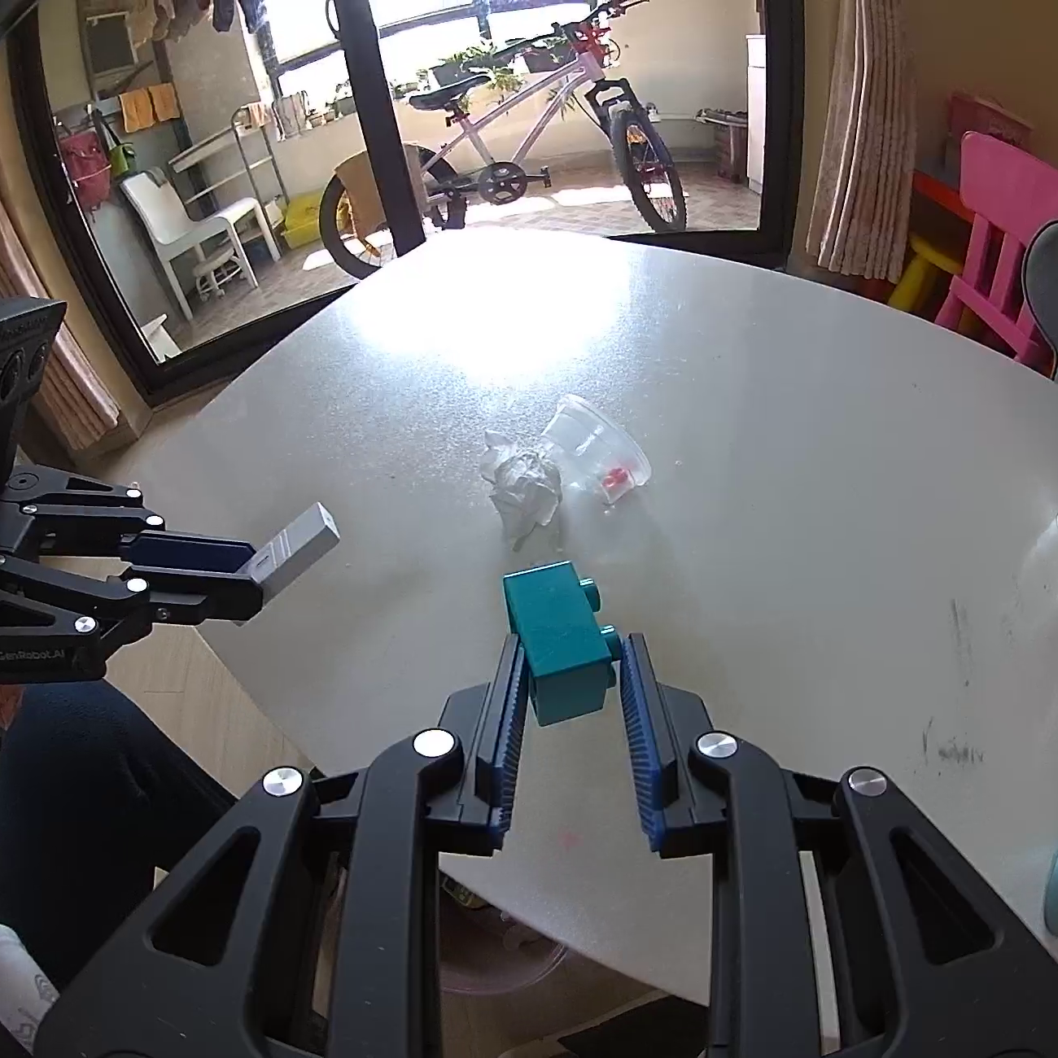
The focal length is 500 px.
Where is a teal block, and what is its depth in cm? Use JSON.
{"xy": [559, 627], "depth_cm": 12.0}
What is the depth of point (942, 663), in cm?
18.8
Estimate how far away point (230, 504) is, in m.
0.309
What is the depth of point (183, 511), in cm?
31.3
